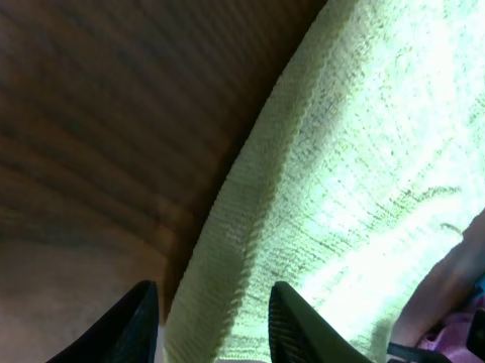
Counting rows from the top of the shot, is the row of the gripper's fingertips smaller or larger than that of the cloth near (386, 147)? larger
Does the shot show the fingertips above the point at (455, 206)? no
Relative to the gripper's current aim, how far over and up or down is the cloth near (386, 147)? right: 8.6cm, then up: 1.7cm
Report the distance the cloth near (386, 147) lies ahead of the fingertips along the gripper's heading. 7.9cm
